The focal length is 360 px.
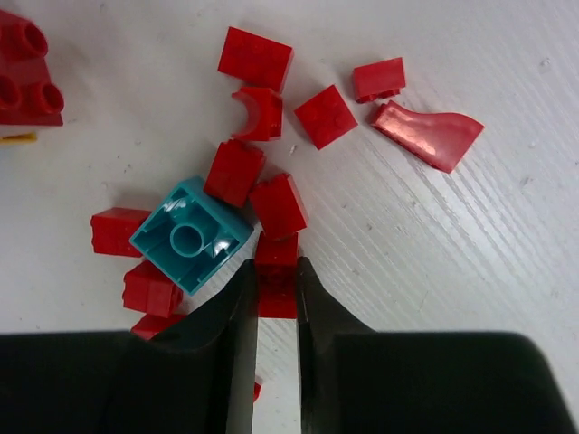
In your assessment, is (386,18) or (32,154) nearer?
(386,18)

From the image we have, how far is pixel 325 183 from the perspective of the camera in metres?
0.142

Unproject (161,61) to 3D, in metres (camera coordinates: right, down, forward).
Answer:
(-0.050, -0.061, 0.136)

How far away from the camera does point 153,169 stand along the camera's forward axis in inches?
5.79

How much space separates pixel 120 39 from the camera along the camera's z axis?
5.33 inches

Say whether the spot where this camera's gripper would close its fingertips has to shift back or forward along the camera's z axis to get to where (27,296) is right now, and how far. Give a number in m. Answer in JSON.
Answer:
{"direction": "forward", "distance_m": 0.019}

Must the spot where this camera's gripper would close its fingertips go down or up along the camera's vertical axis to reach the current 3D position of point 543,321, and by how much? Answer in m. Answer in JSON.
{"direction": "down", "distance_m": 0.024}

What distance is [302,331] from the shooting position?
7.9 cm

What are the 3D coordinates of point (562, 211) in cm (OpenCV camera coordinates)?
(10.5, -0.3, 13.6)

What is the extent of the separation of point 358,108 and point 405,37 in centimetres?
2.9

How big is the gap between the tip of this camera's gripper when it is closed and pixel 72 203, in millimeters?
94

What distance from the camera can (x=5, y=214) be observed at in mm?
159

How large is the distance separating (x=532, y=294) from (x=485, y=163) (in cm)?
5.9

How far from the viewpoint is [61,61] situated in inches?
5.49

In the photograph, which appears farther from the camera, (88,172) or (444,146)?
(88,172)

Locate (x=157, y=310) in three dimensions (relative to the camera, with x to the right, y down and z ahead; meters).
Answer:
(-0.055, 0.038, 0.147)

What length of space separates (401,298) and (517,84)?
0.092 metres

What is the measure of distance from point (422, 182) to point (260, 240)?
0.223 feet

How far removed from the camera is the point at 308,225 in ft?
0.483

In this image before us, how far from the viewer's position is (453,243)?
0.471ft

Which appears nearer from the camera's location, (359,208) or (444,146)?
(444,146)

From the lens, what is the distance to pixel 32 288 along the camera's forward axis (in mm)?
167

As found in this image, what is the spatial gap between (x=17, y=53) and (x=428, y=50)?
12.8 centimetres

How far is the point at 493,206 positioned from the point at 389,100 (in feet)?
0.199

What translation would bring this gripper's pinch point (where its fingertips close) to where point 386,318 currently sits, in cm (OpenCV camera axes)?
(4.6, 2.4, 0.5)
